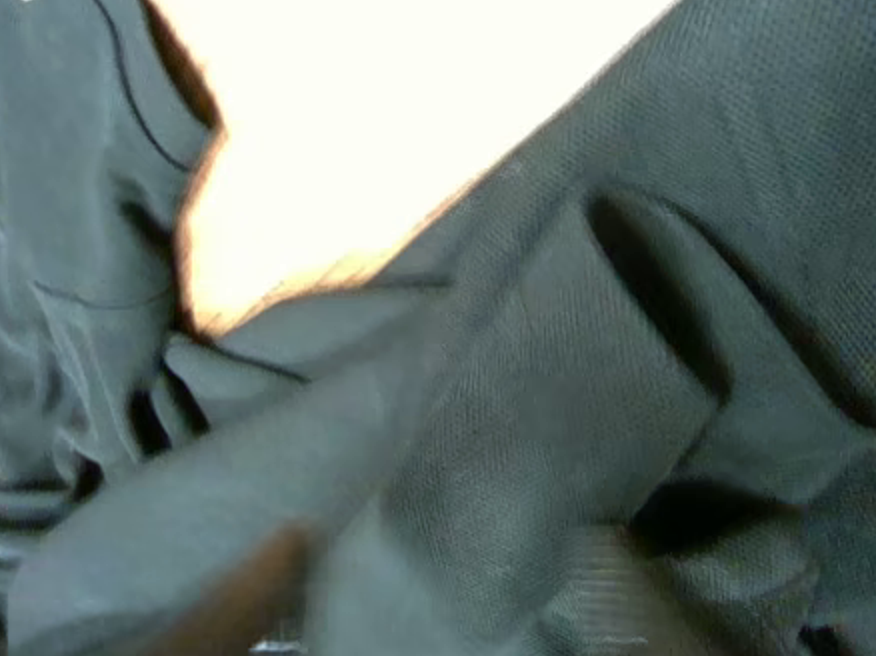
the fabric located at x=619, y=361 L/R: right
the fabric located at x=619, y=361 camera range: 10.7 cm
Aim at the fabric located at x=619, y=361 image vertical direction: up
